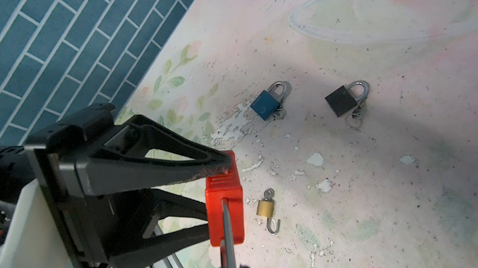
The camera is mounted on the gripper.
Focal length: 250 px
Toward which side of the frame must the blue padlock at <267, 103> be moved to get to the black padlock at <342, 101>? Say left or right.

right

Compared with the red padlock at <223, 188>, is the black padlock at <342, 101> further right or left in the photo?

right

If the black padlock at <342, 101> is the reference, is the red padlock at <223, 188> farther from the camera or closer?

closer

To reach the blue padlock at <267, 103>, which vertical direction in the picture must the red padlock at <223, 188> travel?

up

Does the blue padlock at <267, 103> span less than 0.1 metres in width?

yep

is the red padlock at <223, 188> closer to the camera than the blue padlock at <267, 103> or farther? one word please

closer

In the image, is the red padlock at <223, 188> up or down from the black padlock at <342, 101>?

down

